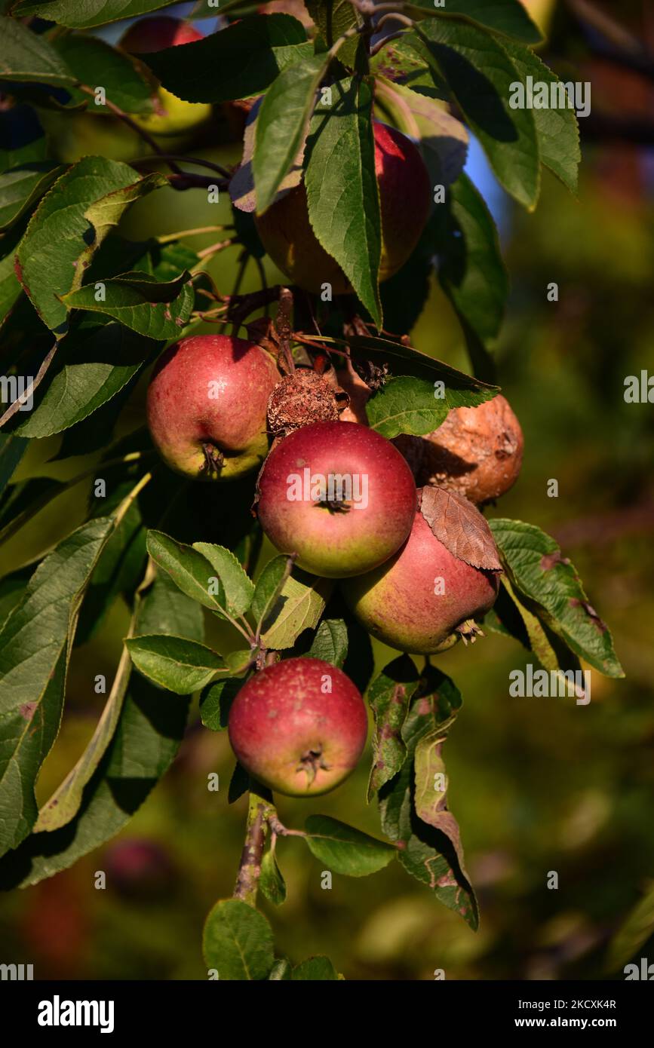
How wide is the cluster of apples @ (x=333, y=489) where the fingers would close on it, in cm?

roughly 11.6 centimetres

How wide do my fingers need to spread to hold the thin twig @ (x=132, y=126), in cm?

roughly 0.3 centimetres

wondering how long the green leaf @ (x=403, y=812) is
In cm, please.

roughly 8.7 centimetres

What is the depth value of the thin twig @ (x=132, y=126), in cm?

roughly 56.0 centimetres

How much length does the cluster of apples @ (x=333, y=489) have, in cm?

roughly 25.9 centimetres

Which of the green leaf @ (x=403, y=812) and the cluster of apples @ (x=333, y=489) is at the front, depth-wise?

the cluster of apples

